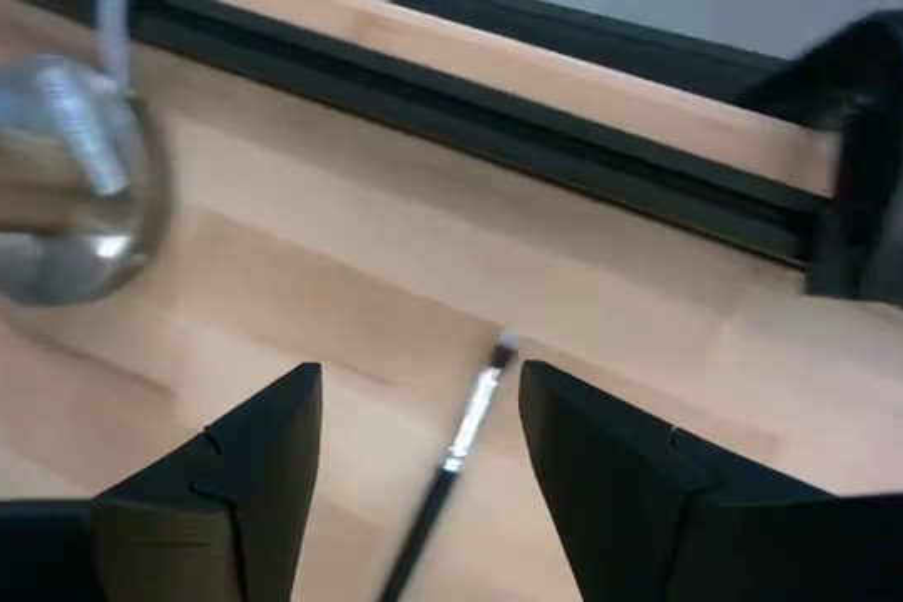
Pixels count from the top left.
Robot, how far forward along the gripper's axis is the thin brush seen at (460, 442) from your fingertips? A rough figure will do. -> about 7 centimetres
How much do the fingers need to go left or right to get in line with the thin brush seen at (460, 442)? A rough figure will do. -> 2 centimetres right
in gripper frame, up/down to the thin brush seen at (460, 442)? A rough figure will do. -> 6 centimetres down
